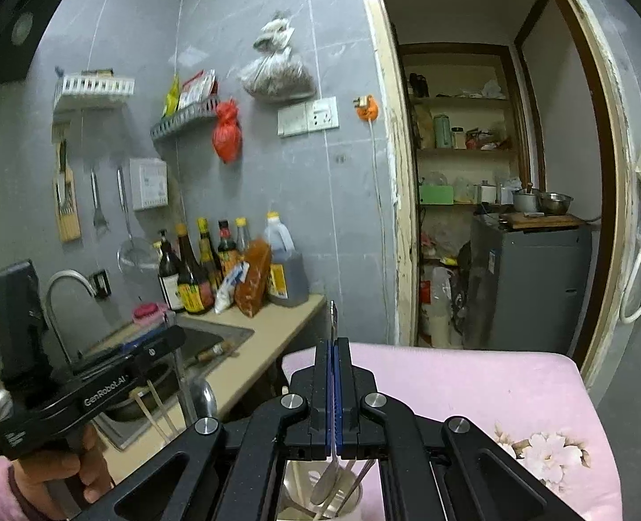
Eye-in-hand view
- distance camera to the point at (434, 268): 162.1 cm
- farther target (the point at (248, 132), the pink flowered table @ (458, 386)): The point at (248, 132)
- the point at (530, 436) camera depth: 23.0 cm
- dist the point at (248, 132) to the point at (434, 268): 135.5 cm
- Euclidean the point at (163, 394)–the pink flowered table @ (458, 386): 54.3 cm
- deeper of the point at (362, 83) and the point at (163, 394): The point at (362, 83)
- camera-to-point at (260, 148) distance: 73.8 cm
